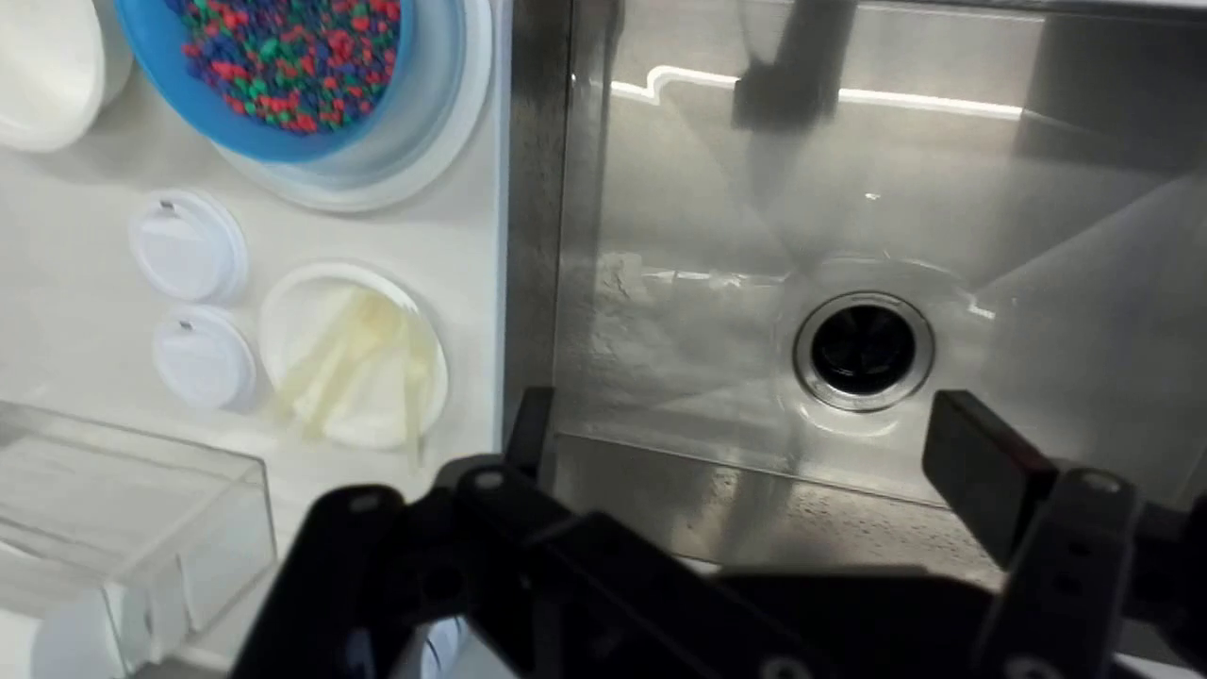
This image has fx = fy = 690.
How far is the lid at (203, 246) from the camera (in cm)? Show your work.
True size ≈ 8.8 cm
Endpoints: (131, 246), (245, 246)
Size in pixels = 245 − 131 = 114 px
Distance from the camera = focal length × true size ÷ size in pixels = 690 × 8.8 ÷ 114 = 53.3 cm
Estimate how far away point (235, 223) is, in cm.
49.9
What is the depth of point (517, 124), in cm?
46.2
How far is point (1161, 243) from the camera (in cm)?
52.7
